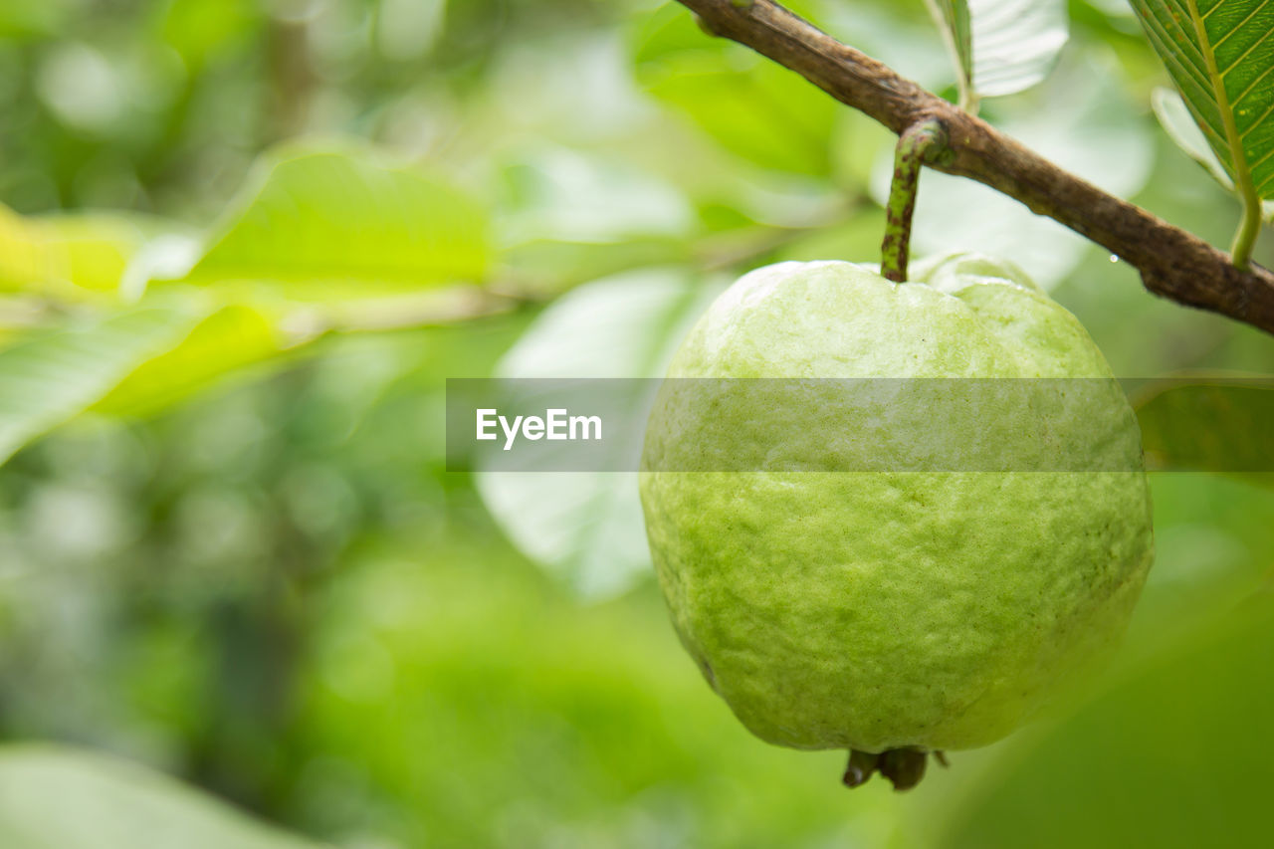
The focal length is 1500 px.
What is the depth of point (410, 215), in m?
0.342
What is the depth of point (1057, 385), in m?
0.229
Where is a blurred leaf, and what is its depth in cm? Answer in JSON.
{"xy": [591, 501], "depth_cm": 33.1}
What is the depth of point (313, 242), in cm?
33.6
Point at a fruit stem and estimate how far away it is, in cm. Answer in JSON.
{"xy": [906, 190], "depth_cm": 23.3}
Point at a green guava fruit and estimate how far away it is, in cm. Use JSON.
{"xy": [882, 534], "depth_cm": 22.0}
